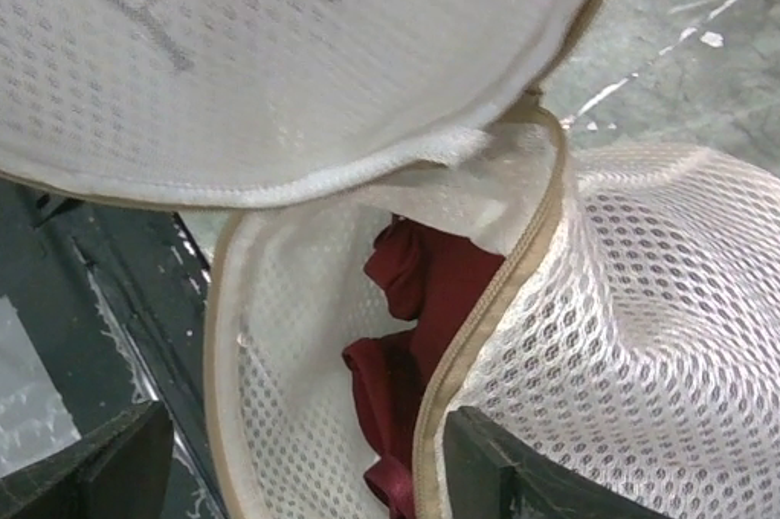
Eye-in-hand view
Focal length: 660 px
hmm, the bra at x=405, y=364... left of my hand or right?
Right, that's it.
Along the approach direction, how far is the bra at x=405, y=364 past the fingertips? Answer in centimetres. Roughly is fine.
About 8cm.
